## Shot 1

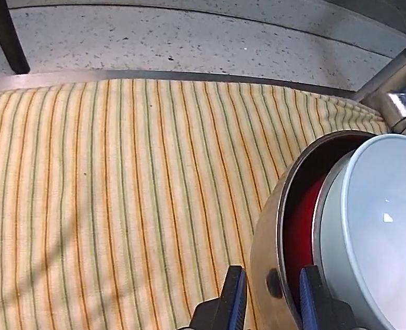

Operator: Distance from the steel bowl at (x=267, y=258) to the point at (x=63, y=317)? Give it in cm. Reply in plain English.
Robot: The distance is about 10.8 cm.
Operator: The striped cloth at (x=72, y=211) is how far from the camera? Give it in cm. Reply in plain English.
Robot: Around 16.5 cm.
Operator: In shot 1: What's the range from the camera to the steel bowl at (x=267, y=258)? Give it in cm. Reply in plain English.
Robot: About 12.7 cm.
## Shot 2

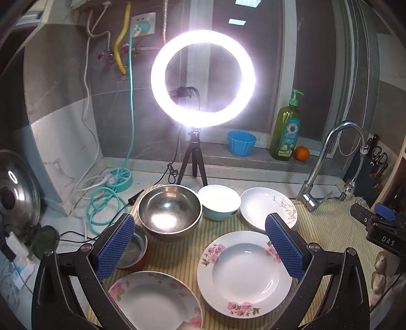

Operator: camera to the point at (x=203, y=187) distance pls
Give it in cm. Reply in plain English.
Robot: The camera is 40.9 cm from the point at (x=203, y=187).
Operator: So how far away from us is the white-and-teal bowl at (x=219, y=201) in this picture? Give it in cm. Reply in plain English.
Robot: Maybe 36.5 cm.
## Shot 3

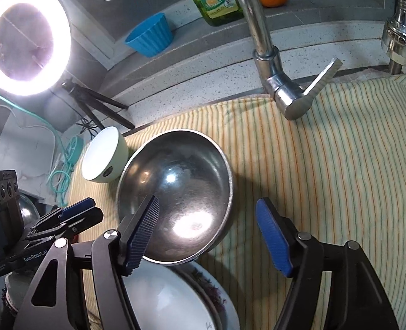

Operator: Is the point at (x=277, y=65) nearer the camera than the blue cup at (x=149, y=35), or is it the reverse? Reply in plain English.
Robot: The point at (x=277, y=65) sits closer.
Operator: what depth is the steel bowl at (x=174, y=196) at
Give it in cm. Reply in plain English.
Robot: I'd estimate 21.6 cm.
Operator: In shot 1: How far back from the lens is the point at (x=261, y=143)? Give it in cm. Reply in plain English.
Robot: Somewhere near 22.6 cm.
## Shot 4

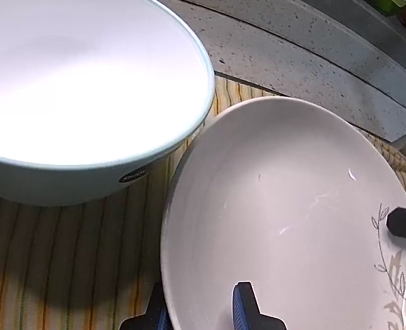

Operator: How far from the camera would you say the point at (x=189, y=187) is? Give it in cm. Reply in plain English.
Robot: It's roughly 12.8 cm from the lens.
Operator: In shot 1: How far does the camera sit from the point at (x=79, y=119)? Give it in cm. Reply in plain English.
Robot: Maybe 19.4 cm.
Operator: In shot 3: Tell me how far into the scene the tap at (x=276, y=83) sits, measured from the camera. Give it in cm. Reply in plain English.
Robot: About 20.2 cm.
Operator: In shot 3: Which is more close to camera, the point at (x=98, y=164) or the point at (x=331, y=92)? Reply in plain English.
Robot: The point at (x=331, y=92), it seems.
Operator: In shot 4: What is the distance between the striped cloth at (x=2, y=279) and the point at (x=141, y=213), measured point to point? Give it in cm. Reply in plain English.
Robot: About 6.7 cm, straight-line.
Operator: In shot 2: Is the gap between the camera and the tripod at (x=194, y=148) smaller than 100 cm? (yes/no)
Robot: Yes
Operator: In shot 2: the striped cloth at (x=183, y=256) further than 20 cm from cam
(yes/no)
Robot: Yes
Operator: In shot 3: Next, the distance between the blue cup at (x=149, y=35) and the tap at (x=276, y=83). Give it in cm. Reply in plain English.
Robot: It's about 27.8 cm.
